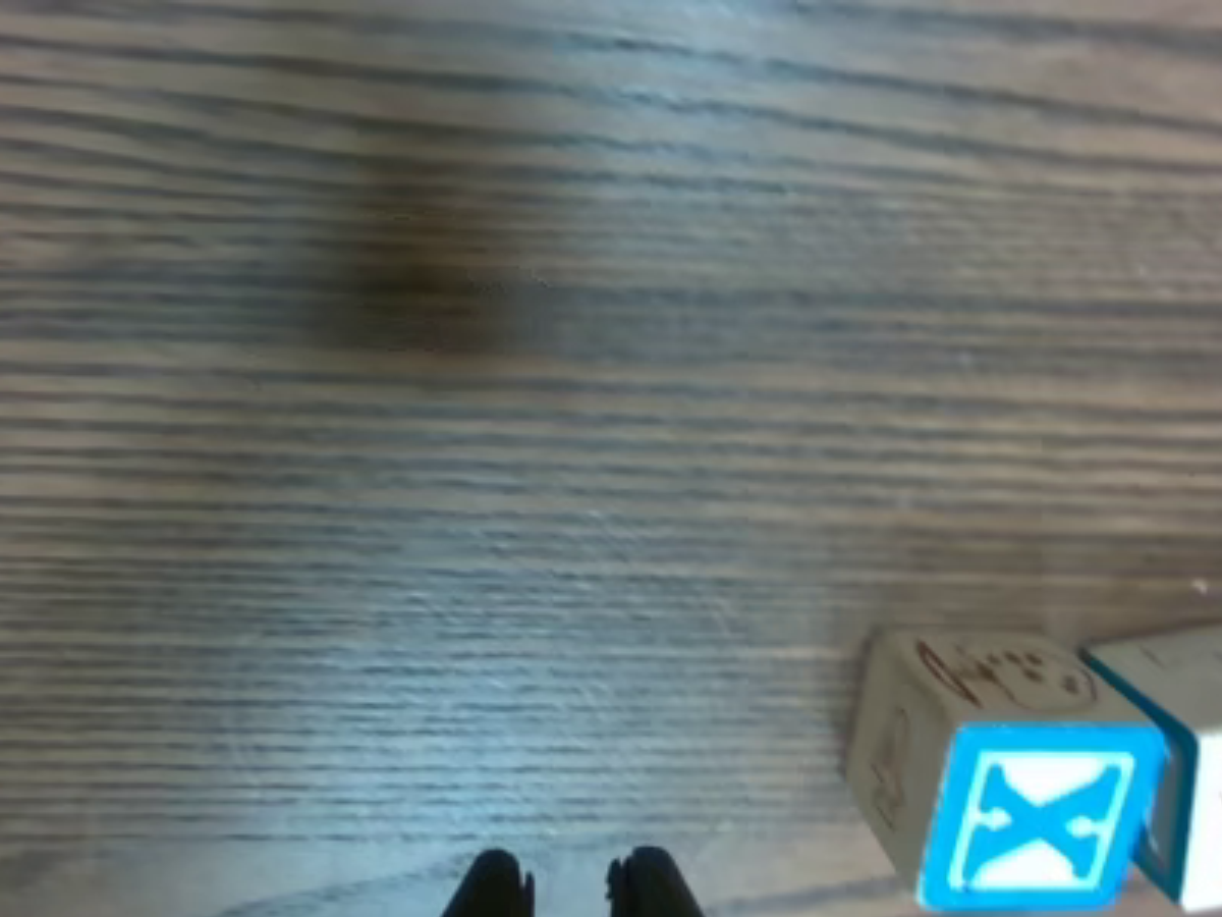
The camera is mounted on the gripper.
the block at pixel (x=1003, y=762) how wide
Use m. Roughly is fine.
0.04
I want to know how far the block at pixel (x=1003, y=762) is from the camera. Use m. Roughly is fine.
0.13
